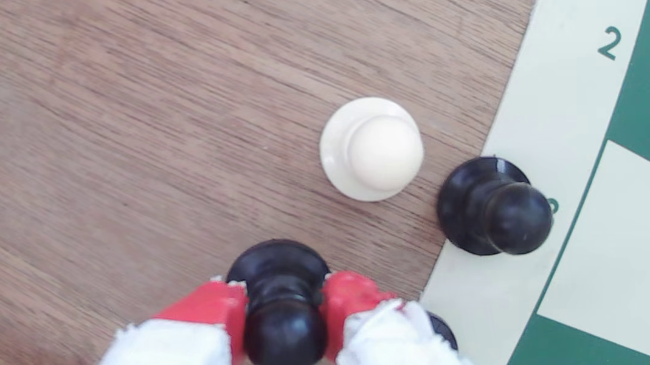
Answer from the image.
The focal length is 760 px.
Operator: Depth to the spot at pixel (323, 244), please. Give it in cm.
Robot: 14.0
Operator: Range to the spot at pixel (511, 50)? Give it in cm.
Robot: 13.9
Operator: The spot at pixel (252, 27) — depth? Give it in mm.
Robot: 136
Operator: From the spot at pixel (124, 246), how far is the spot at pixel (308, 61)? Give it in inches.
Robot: 1.9
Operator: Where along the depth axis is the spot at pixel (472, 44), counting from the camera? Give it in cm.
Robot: 13.8
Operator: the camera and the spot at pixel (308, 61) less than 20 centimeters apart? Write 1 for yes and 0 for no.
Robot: 1
